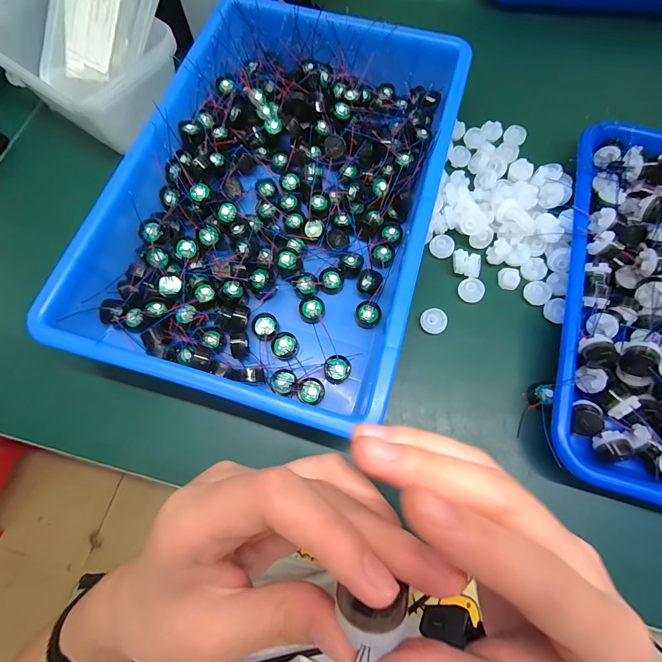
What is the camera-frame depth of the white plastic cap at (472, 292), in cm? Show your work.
Edge pixels: (456, 290), (485, 290)
True size across the line of sight ~ 2.4 cm
Apparent size = 485 - 456 = 29 px
Focal length ~ 350 px
Depth = focal length * true size / apparent size = 350 * 2.4 / 29 = 29.0 cm
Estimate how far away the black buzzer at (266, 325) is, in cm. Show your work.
Edge pixels: (265, 312), (265, 340)
True size across the line of sight ~ 2.3 cm
Apparent size = 340 - 312 = 28 px
Depth = focal length * true size / apparent size = 350 * 2.3 / 28 = 28.7 cm
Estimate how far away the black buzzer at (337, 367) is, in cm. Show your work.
Edge pixels: (337, 355), (337, 384)
True size across the line of sight ~ 2.3 cm
Apparent size = 384 - 355 = 29 px
Depth = focal length * true size / apparent size = 350 * 2.3 / 29 = 27.8 cm
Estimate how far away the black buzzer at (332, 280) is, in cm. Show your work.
Edge pixels: (330, 267), (330, 294)
True size across the line of sight ~ 2.3 cm
Apparent size = 294 - 267 = 27 px
Depth = focal length * true size / apparent size = 350 * 2.3 / 27 = 29.8 cm
